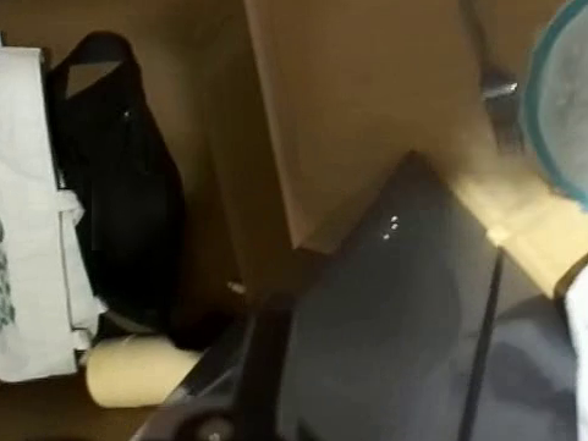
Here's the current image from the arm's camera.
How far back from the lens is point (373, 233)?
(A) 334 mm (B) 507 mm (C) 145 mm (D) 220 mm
B

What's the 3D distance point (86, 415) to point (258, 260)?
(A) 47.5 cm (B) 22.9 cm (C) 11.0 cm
A

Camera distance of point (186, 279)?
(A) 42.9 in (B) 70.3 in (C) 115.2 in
A

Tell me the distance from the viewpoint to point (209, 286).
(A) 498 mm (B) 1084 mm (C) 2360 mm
B

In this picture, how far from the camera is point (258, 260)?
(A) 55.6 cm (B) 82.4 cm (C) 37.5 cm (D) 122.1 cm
B

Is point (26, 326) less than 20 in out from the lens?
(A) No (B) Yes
A

